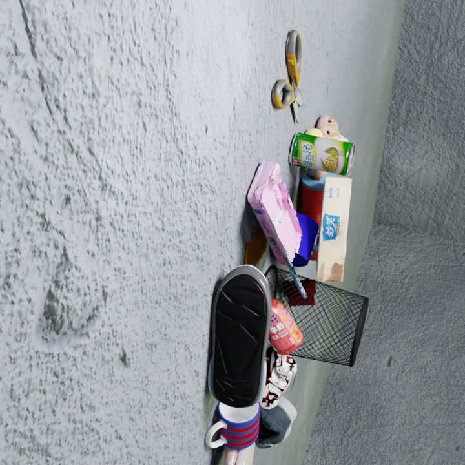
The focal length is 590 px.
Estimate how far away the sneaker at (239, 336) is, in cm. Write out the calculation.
Edges: (243, 265), (235, 407)
Actual size across the view ≈ 23.5 cm
Size in pixels = √((243 - 235)² + (407 - 265)²) = 142 px
Depth = focal length × actual size / size in pixels = 590 × 23.5 / 142 = 97.6 cm
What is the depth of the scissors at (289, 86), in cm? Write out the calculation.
Edges: (294, 29), (295, 123)
Actual size across the view ≈ 16.8 cm
Size in pixels = √((295 - 294)² + (123 - 29)²) = 94 px
Depth = focal length × actual size / size in pixels = 590 × 16.8 / 94 = 105.4 cm
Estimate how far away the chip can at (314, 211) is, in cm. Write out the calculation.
Edges: (327, 174), (310, 260)
Actual size across the view ≈ 20.6 cm
Size in pixels = √((327 - 310)² + (260 - 174)²) = 88 px
Depth = focal length × actual size / size in pixels = 590 × 20.6 / 88 = 138.1 cm
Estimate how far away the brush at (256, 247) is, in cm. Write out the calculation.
Edges: (260, 229), (247, 264)
Actual size across the view ≈ 6.8 cm
Size in pixels = √((260 - 247)² + (264 - 229)²) = 37 px
Depth = focal length × actual size / size in pixels = 590 × 6.8 / 37 = 108.4 cm
